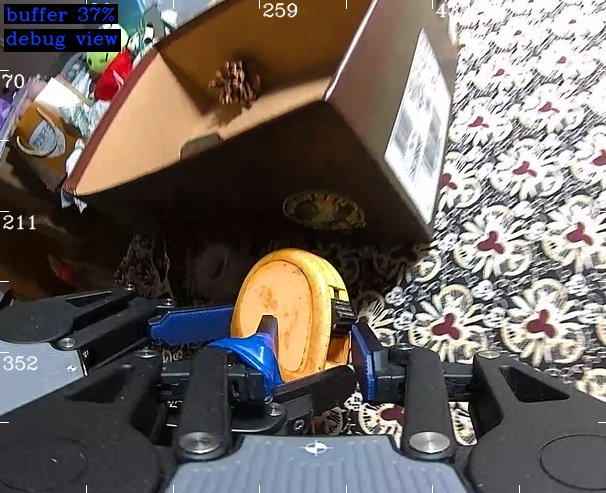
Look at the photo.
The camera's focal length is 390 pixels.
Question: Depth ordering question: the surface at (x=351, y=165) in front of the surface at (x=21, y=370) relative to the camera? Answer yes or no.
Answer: no

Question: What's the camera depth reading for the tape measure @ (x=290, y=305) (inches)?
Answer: 5.8

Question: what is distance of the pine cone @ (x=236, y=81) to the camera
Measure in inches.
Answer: 14.8

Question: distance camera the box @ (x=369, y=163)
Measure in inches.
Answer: 6.2

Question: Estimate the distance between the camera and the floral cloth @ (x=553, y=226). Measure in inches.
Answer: 7.0

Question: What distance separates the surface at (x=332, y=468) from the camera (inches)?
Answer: 2.1

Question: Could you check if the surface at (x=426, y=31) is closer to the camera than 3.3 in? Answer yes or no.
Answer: no

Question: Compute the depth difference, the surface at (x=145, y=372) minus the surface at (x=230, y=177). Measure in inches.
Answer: -4.1

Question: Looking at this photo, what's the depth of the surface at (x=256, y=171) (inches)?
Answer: 7.0

